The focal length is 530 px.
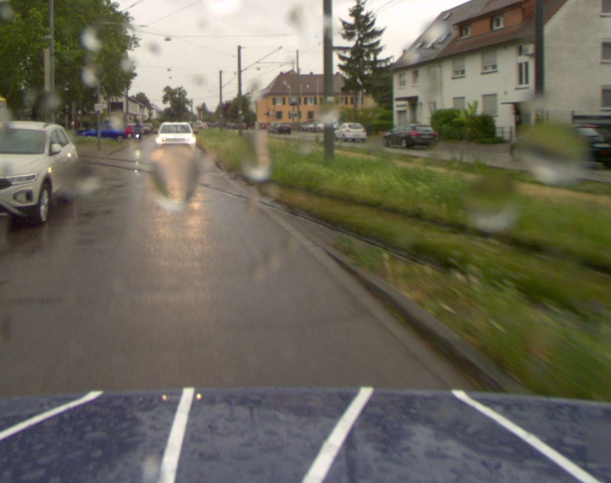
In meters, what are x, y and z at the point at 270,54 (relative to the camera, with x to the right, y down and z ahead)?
(-2.57, -13.50, 37.13)

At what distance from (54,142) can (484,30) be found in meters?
36.4

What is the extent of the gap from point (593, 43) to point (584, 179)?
70.7ft

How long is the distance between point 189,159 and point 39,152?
42.8 ft

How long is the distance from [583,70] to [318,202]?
2916 cm

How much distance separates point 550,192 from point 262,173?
20.6ft

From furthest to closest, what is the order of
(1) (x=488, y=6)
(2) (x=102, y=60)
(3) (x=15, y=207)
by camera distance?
(1) (x=488, y=6)
(2) (x=102, y=60)
(3) (x=15, y=207)

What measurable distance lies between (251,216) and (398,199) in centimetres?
263

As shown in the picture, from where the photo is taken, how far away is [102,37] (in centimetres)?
3822

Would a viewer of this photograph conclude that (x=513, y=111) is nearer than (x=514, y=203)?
No

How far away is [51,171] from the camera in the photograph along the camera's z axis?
792 cm

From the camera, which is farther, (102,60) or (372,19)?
(372,19)

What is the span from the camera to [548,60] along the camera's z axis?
3255 centimetres

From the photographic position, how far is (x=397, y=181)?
11.5m

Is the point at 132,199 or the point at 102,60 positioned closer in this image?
the point at 132,199

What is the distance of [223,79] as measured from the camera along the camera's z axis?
177 ft

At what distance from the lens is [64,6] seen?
36.0 metres

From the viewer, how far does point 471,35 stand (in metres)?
39.8

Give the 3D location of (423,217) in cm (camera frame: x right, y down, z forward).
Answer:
(169, -43, 880)

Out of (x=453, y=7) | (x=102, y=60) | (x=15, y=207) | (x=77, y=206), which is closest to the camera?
(x=15, y=207)

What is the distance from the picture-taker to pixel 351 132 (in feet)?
138

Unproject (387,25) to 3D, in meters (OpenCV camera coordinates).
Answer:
(8.45, -22.66, 55.53)

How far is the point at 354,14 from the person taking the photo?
5647 cm
